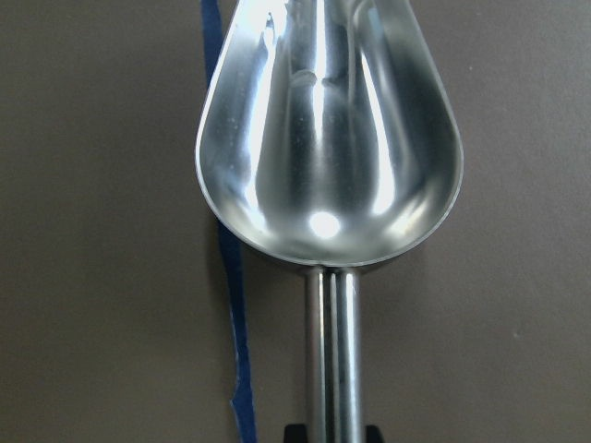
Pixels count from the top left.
the surface at 227,352 distance from the surface at 71,26	17.8 cm
spatial distance the surface at 41,285 to the surface at 525,125	23.9 cm
camera depth of the surface at 227,352	18.7 cm
